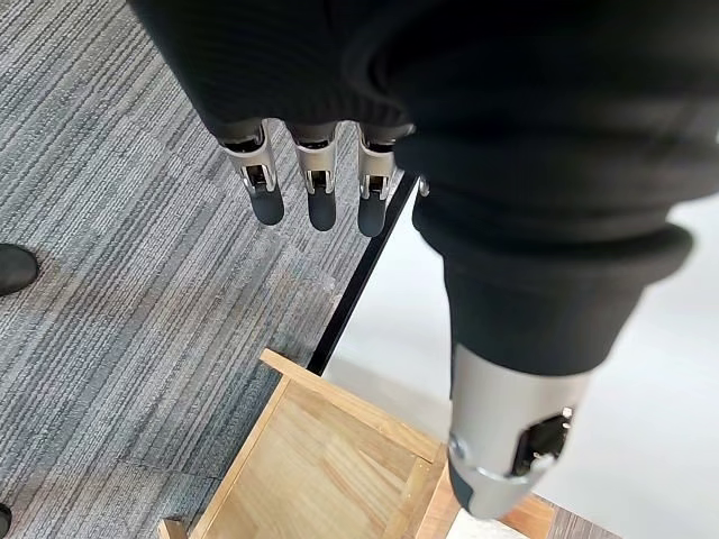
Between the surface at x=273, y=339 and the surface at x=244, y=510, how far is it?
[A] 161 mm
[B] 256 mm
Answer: [B]
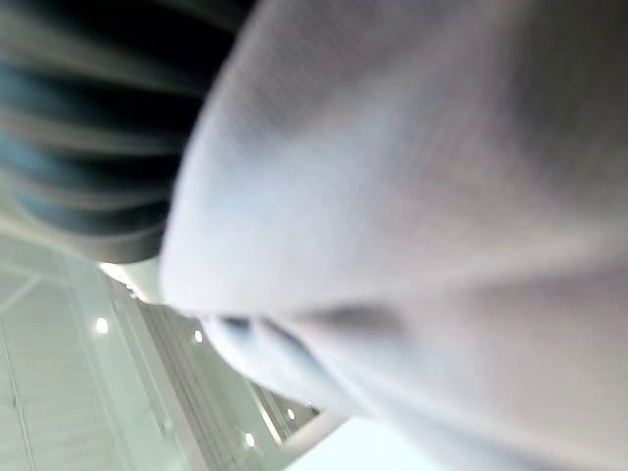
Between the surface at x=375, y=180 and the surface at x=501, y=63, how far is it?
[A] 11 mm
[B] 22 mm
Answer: [B]
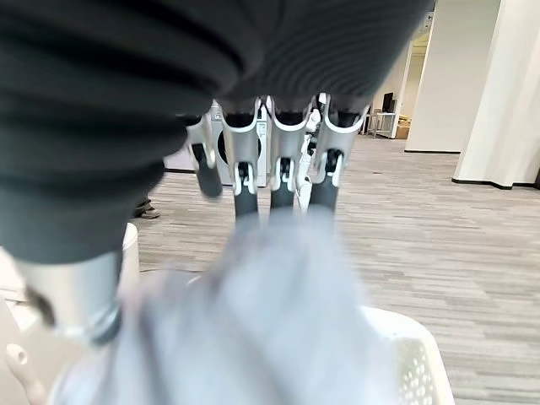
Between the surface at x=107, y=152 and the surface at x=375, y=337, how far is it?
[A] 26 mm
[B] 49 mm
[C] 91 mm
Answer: [C]
